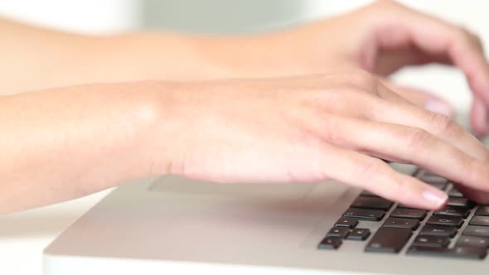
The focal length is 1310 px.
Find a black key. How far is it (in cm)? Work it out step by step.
Pixel: (389, 239)
Edges: (365, 248), (412, 233)
Apparent size = sqrt((412 - 365)^2 + (248 - 233)^2) = 49 px
Actual size ≈ 2.1 cm
Distance from the camera = focal length * actual size / apparent size = 1310 * 2.1 / 49 = 56.1 cm
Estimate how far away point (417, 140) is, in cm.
59.0
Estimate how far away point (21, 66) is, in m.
0.809
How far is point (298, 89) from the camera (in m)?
0.632
